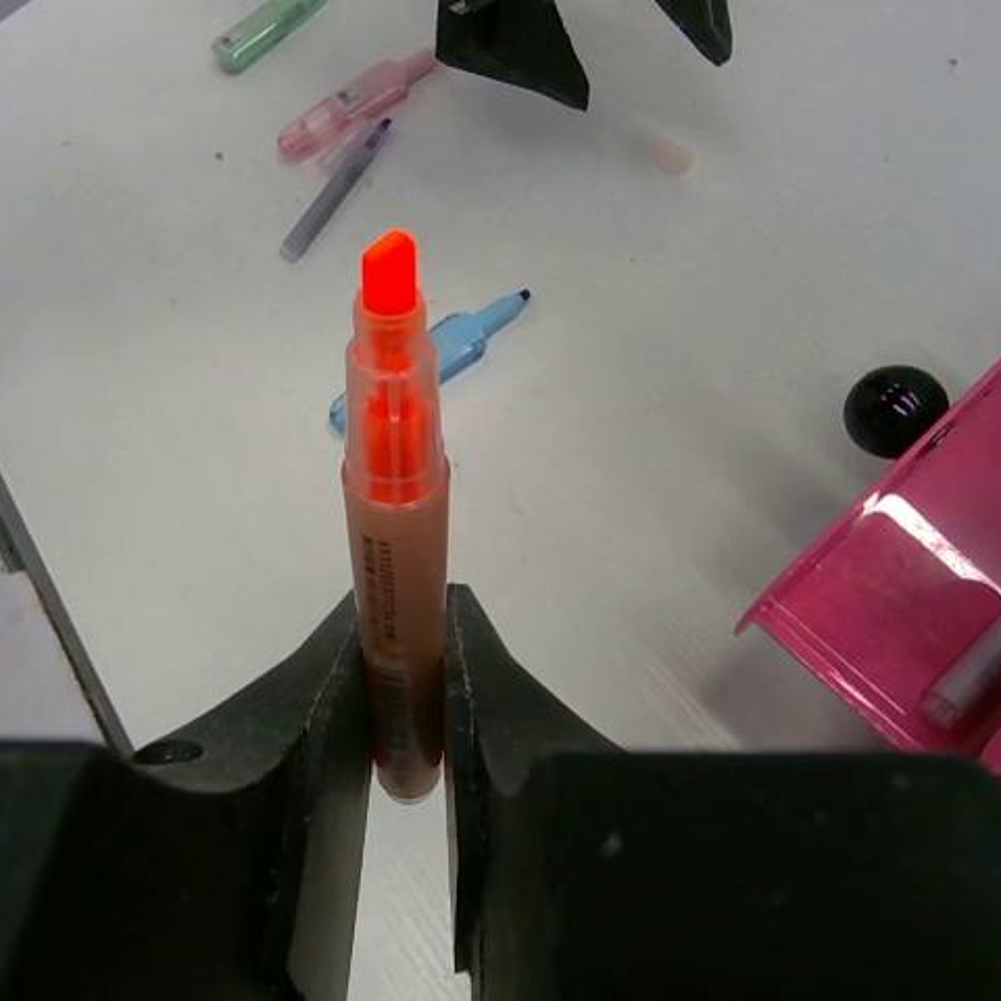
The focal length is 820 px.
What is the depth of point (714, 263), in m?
0.401
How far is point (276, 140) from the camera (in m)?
0.495
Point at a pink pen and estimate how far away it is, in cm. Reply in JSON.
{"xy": [378, 88], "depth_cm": 47.7}
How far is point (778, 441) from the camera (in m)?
0.364
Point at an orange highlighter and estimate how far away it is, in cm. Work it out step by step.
Location: (397, 470)
Opposite edges: (347, 516), (447, 516)
Span in the image = 447 − 347 = 100 px
Physical span ≈ 1.0 cm
Depth = focal length × physical span ÷ span in the image = 820 × 1.0 ÷ 100 = 8.2 cm
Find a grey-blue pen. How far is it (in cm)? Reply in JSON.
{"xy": [351, 167], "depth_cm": 46.4}
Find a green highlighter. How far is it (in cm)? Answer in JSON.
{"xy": [263, 36], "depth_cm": 51.4}
